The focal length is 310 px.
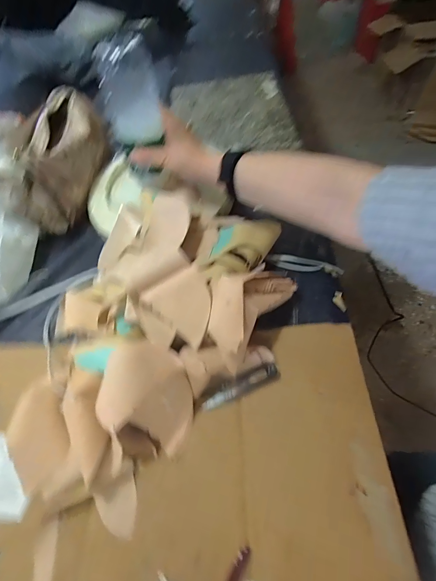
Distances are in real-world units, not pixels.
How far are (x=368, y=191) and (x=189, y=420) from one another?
11.52 inches

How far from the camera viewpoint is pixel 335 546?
0.266m

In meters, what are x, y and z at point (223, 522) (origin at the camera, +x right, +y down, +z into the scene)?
(0.006, 0.226, 0.288)

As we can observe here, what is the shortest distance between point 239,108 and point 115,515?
0.741m

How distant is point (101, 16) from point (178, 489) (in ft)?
3.731

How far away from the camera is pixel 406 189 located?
261 millimetres

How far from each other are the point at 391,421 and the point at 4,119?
1.309 meters

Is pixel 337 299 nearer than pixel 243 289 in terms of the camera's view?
No

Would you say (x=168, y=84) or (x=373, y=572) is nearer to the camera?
(x=373, y=572)

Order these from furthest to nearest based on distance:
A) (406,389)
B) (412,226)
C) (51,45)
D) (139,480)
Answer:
(406,389) → (51,45) → (139,480) → (412,226)

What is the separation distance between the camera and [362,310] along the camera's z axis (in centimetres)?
116.8

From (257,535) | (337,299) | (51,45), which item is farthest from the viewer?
(51,45)

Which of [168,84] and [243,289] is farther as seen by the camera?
[168,84]

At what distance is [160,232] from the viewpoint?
445 millimetres

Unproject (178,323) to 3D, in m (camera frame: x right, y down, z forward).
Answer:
(-0.046, 0.040, 0.360)

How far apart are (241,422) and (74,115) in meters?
0.564

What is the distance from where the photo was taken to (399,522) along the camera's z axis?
0.266m

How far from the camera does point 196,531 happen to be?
0.936 feet

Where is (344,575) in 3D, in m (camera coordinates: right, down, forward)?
(0.109, 0.247, 0.252)

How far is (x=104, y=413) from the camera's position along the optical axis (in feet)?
0.987

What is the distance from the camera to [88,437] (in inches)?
11.90

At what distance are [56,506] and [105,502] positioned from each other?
4.9cm

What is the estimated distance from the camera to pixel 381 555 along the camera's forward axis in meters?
0.256
